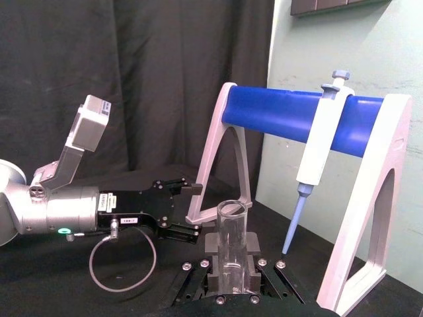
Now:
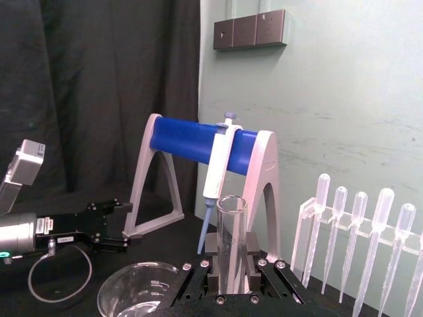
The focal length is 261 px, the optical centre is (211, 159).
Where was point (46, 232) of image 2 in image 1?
[109, 210]
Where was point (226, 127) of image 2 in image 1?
[337, 89]
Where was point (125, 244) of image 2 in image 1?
[196, 233]
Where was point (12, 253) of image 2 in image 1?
[73, 230]
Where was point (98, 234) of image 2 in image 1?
[165, 218]
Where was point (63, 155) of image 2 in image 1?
[125, 131]
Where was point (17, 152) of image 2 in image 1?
[79, 109]
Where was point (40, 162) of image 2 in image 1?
[104, 124]
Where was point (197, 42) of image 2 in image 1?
[270, 9]
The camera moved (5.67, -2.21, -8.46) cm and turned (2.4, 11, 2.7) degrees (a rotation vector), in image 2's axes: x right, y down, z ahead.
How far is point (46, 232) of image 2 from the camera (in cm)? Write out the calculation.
In image 1: (109, 210)
Lens distortion: small
Corrected for the turn = (109, 210) rotated by (-2.4, -11, -2.7) degrees = (47, 234)
Shift in y = 234 - 232 = 2 px, too small to triangulate
Depth by eye ≈ 37.6 cm
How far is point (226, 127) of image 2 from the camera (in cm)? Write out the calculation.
In image 1: (337, 89)
Lens distortion: small
Corrected for the turn = (337, 89) rotated by (-2.4, -11, -2.7) degrees = (276, 101)
Shift in x = 276 - 226 = 50 px
Pixels from centre = 276 - 211 = 65 px
Depth = (focal length · move right - pixels from centre · move ahead) / shift = (261 · 5.67 - 65 · (-8.46)) / 50 = (1479.87 - (-549.9)) / 50 = 2029.77 / 50 = 40.6 cm
